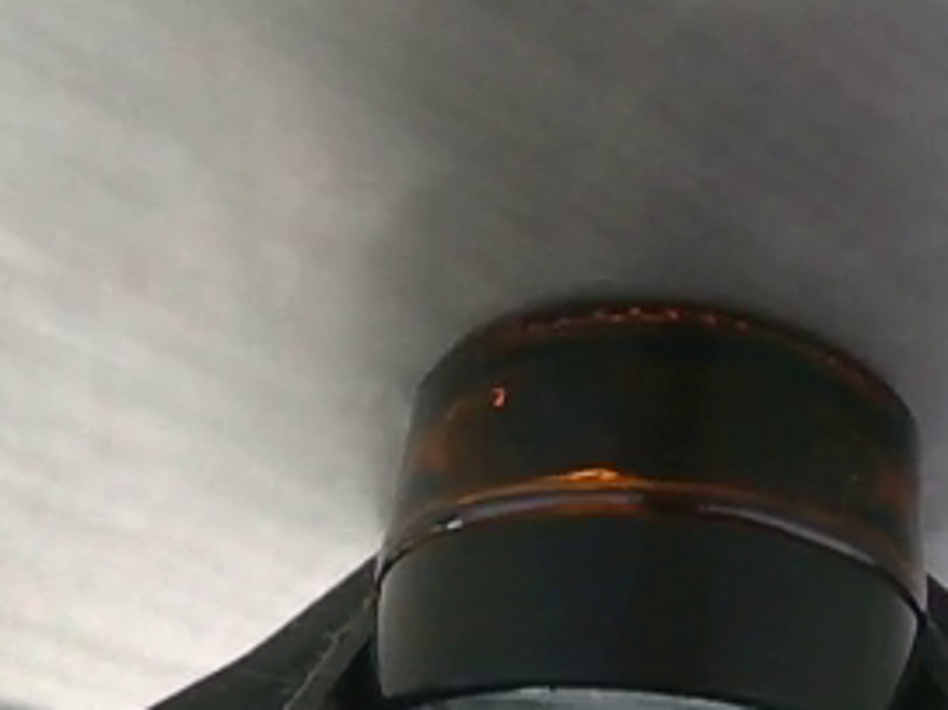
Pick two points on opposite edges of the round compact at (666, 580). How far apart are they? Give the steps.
Real span ≈ 4.4 cm
Edge pixels: (384, 565), (922, 595)
Span in the image = √((922 − 384)² + (595 − 565)²) = 539 px
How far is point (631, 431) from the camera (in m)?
0.102
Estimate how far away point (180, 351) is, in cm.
11.6
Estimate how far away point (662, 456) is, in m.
0.101
